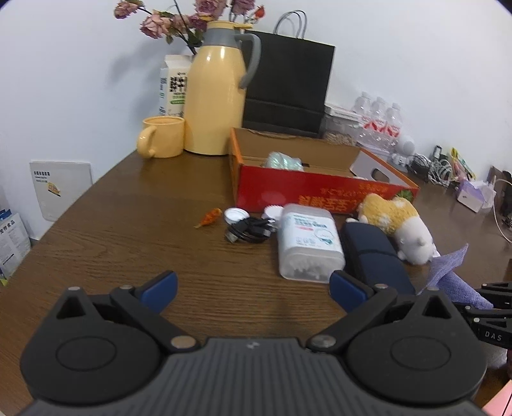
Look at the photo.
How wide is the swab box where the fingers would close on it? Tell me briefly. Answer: That'd be about 66 millimetres.
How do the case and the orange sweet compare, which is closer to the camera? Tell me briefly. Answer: The case.
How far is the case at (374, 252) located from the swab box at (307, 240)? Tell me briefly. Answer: Approximately 91 millimetres.
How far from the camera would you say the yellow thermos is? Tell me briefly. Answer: Somewhere near 456 millimetres.
